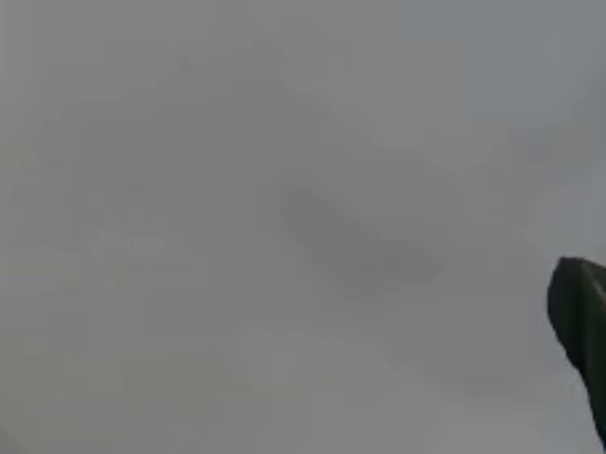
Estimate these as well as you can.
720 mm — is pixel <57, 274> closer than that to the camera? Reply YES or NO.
YES
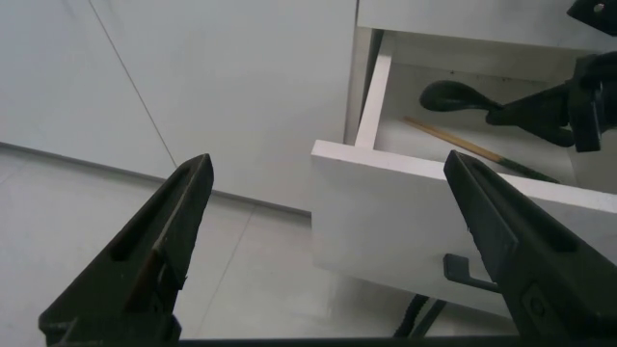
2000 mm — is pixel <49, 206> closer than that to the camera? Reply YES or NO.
YES
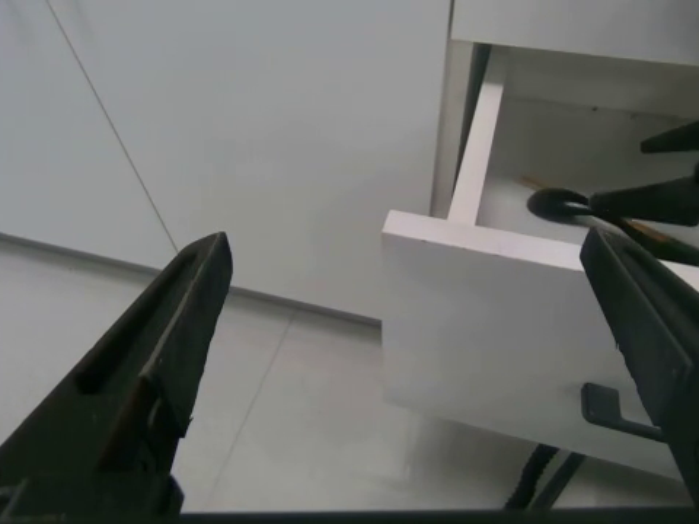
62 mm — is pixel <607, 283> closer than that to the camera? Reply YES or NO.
NO
